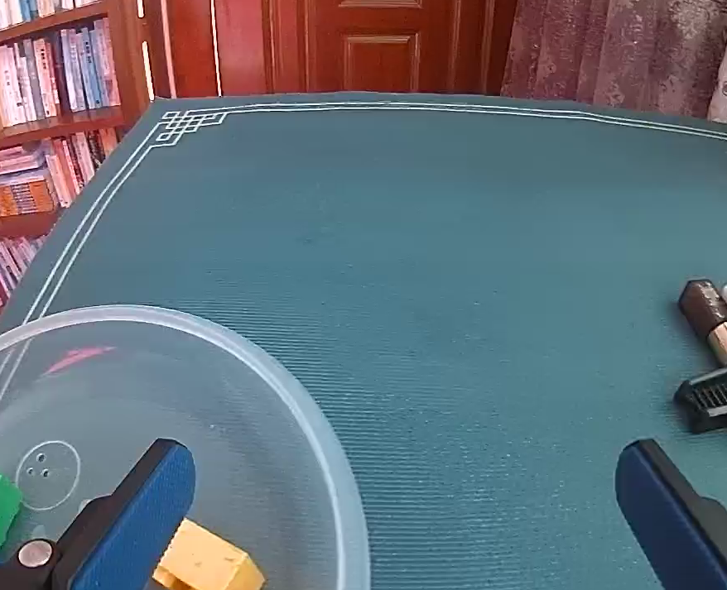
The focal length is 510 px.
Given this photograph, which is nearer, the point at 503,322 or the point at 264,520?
the point at 264,520

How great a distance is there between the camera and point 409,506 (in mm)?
186

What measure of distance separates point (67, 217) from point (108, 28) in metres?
0.750

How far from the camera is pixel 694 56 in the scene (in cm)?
52.3

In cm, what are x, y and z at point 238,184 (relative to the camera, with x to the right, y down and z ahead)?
(-9.5, -8.3, 37.0)

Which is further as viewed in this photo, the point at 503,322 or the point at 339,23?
the point at 339,23

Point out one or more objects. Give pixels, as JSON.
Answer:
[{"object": "clear plastic bowl", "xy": [291, 382]}]

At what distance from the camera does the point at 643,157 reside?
0.417 m

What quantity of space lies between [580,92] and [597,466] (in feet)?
2.156

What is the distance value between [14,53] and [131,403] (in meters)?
1.162

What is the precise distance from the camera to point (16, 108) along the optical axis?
97.4cm

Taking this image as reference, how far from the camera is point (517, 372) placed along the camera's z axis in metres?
0.234

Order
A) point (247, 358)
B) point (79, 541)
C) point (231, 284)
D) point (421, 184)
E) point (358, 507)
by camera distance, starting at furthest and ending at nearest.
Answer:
point (421, 184), point (231, 284), point (247, 358), point (358, 507), point (79, 541)

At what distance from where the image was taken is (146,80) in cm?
98.2

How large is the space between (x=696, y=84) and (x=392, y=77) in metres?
0.724

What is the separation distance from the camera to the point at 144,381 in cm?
21.4

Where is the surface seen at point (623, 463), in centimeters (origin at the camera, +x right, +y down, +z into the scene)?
(5.8, 3.8, 9.9)

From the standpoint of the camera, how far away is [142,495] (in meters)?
0.087
